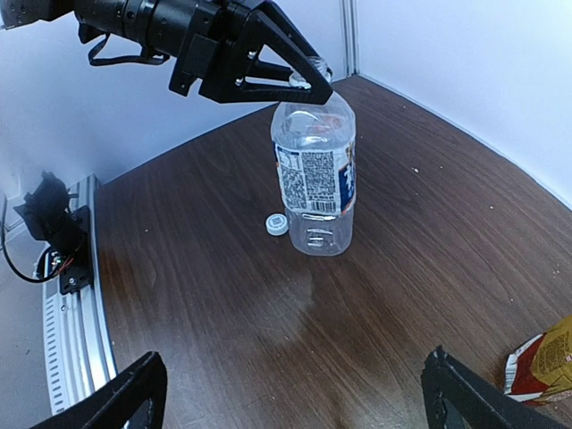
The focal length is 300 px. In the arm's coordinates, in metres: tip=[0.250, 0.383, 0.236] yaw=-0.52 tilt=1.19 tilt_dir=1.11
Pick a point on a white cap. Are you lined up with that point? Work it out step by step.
White cap: at (277, 222)
Going straight down, the gripper lands at: (324, 422)
Gap right in the image ≈ -0.049 m
Gap up in the image ≈ 0.254 m
Image right, in the arm's axes = (cos(yaw), sin(yaw)) = (cos(-0.52), sin(-0.52)) = (0.868, -0.497)
Image up, in the arm's axes = (-sin(yaw), cos(yaw)) = (0.497, 0.868)
Move = gap right × image right + gap up × image up = -0.049 × (0.868, -0.497) + 0.254 × (0.497, 0.868) = (0.084, 0.245) m
Goal = tip + move = (0.250, 0.383) + (0.084, 0.245) = (0.334, 0.628) m
Distance to move = √(0.084² + 0.245²) = 0.259 m
Lined up (within 0.02 m)? 0.259 ≥ 0.02, so no
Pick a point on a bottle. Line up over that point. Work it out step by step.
Bottle: at (313, 136)
Going straight down, the gripper lands at: (324, 422)
Gap right in the image ≈ 0.014 m (measured in the arm's xy plane; from this camera angle, the point appears left of the landing spot)
Gap up in the image ≈ 0.166 m
Image right, in the arm's axes = (cos(yaw), sin(yaw)) = (cos(-0.52), sin(-0.52)) = (0.868, -0.497)
Image up, in the arm's axes = (-sin(yaw), cos(yaw)) = (0.497, 0.868)
Move = gap right × image right + gap up × image up = 0.014 × (0.868, -0.497) + 0.166 × (0.497, 0.868) = (0.095, 0.137) m
Goal = tip + move = (0.250, 0.383) + (0.095, 0.137) = (0.345, 0.520) m
Distance to move = √(0.095² + 0.137²) = 0.167 m
Lined up before moving (within 0.02 m)? 0.167 ≥ 0.02, so no
